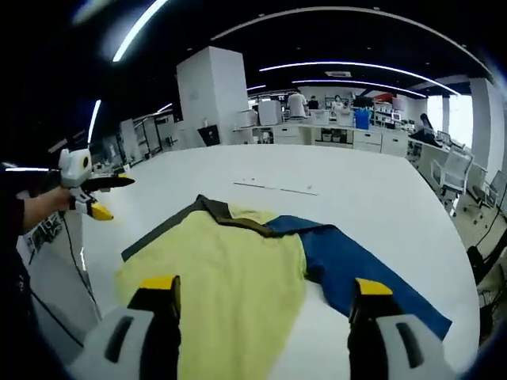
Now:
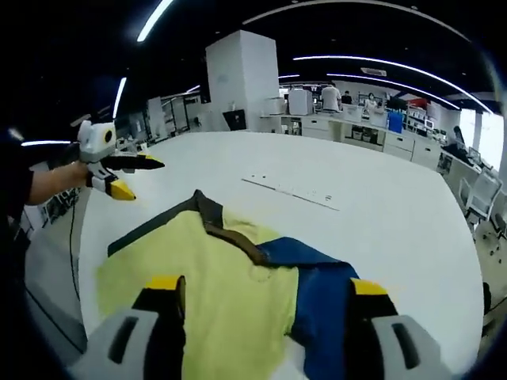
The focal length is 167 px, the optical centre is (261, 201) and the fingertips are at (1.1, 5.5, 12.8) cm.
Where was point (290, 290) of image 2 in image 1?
[297, 247]
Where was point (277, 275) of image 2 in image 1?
[284, 241]
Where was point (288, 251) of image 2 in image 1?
[288, 223]
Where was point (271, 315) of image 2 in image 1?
[288, 266]
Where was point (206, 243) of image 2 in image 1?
[220, 231]
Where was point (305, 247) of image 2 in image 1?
[299, 219]
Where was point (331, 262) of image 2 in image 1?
[321, 225]
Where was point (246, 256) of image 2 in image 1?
[257, 233]
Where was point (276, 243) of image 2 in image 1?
[277, 220]
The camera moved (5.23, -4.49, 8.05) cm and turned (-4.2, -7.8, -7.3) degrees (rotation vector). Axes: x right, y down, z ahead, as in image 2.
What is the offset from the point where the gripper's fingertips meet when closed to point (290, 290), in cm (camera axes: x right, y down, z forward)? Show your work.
Same point in image 1: (297, 247)
Lens distortion: too large to triangulate
Depth by eye ≈ 18.9 cm
Right of the camera ≈ 3.6 cm
Down from the camera ≈ 11.4 cm
Offset = (right, down, depth) - fingertips = (3.6, 11.4, 18.9) - (1.1, 5.5, 12.8) = (2.5, 5.9, 6.1) cm
Would the fingertips close on that exact spot? no
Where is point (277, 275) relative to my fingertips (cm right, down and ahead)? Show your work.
Same point in image 1: (284, 241)
Lens distortion: too large to triangulate
Depth by eye ≈ 21.3 cm
Right of the camera ≈ 2.2 cm
Down from the camera ≈ 10.3 cm
Offset = (right, down, depth) - fingertips = (2.2, 10.3, 21.3) - (1.1, 5.5, 12.8) = (1.1, 4.8, 8.5) cm
Would the fingertips close on that exact spot? no
